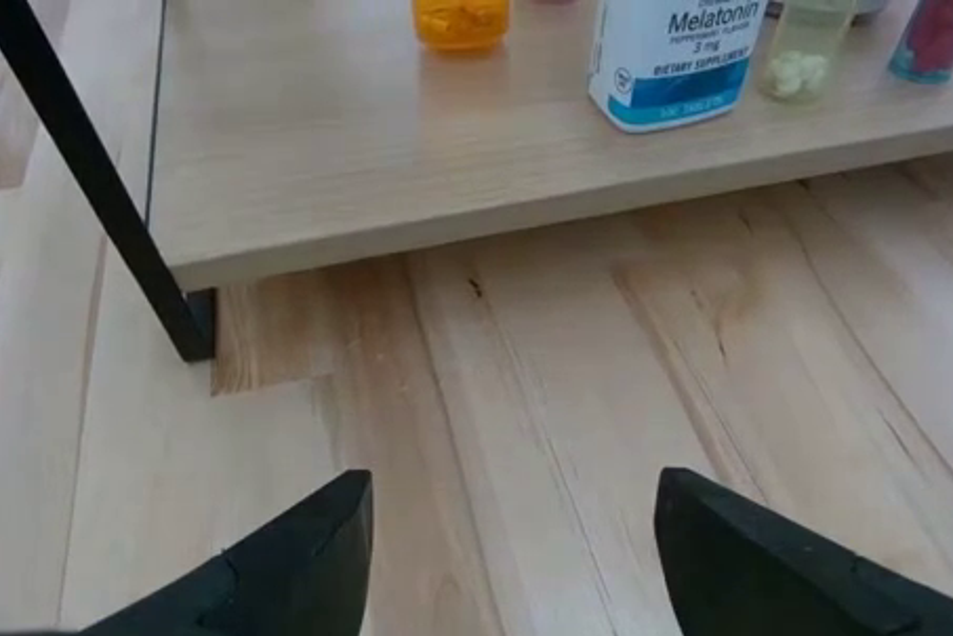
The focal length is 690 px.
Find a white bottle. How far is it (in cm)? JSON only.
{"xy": [672, 49], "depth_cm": 21.8}
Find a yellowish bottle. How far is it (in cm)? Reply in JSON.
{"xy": [453, 32], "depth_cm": 27.4}
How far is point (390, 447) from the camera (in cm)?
22.7
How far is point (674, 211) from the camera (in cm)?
29.2
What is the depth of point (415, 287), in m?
0.270
